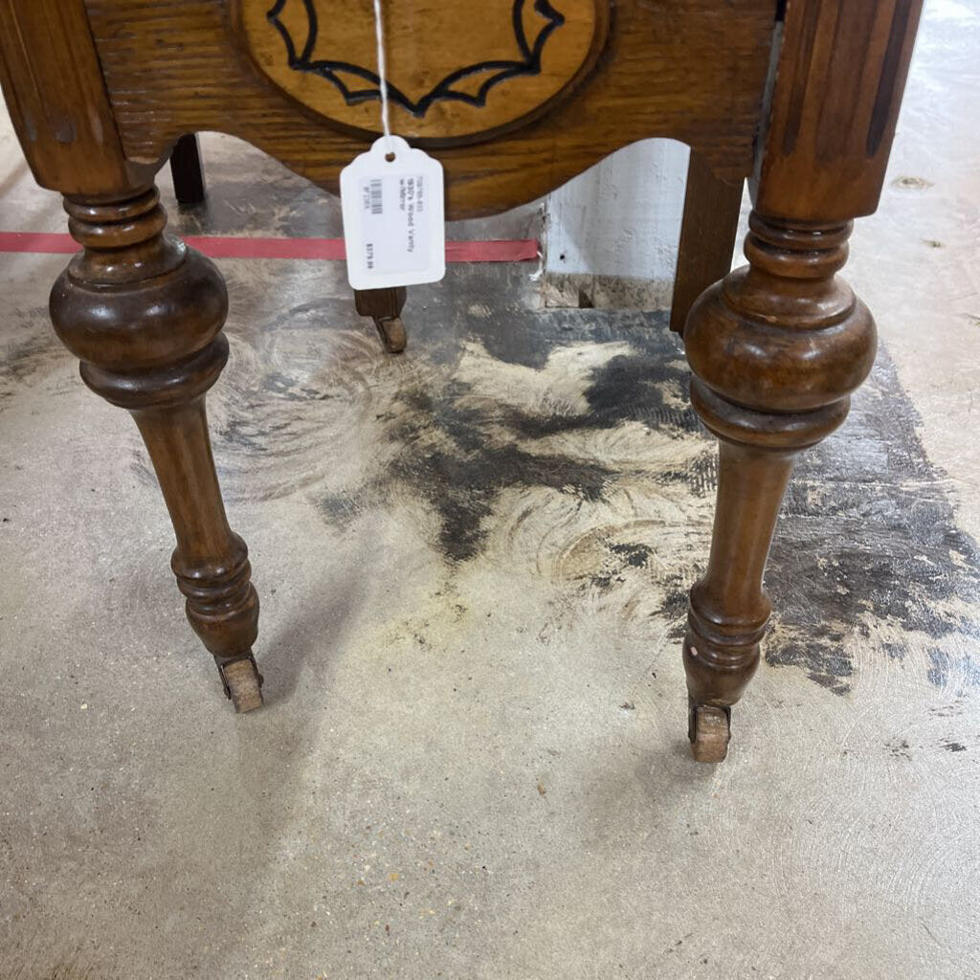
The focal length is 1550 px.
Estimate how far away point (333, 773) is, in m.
0.807
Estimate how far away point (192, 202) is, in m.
1.441
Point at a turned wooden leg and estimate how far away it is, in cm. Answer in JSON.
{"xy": [763, 424], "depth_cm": 67.5}
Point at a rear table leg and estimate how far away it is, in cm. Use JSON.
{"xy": [384, 314], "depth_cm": 115.1}
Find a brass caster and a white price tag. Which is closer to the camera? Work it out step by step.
Brass caster: pixel (708, 731), depth: about 79.9 cm
White price tag: pixel (393, 216), depth: about 66.4 cm
Compare the depths: 66.4 < 79.9
Answer: white price tag
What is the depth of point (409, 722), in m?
0.836
